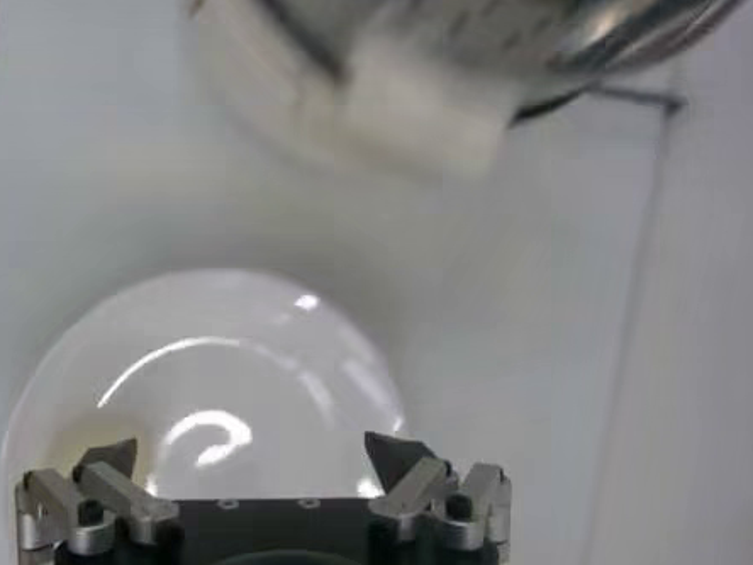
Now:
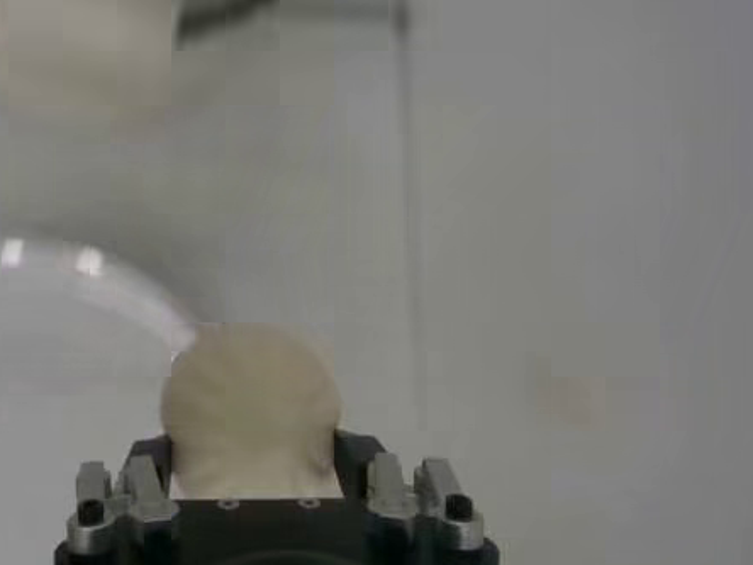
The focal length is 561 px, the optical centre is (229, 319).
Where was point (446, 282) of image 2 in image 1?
[652, 396]
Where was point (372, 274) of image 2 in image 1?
[573, 370]
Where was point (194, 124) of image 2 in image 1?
[434, 189]
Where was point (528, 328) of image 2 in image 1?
[733, 465]
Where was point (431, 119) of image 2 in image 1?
[679, 222]
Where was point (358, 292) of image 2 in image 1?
[555, 386]
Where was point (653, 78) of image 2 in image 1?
out of view
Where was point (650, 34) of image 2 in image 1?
out of view
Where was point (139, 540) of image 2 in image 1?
on the gripper
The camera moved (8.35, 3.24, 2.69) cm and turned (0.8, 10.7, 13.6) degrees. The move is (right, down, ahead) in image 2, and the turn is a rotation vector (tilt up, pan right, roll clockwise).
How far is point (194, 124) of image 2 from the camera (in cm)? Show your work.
Match in image 1: (434, 189)
Lens distortion: small
With the camera's turn undone = (434, 189) rotated by (-0.8, -10.7, -13.6) degrees = (289, 172)
Disparity in x = 289 - 194 = 95 px
Pixels from centre = 289 - 229 = 60 px
Depth = (focal length · move right - pixels from centre · move ahead) / disparity = (561 · 8.35 - 60 · 2.69) / 95 = (4684.35 - 161.4) / 95 = 4522.95 / 95 = 47.6 cm
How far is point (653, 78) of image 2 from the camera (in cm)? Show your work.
Match in image 1: out of view, so can't triangulate
Depth ≈ 65.2 cm
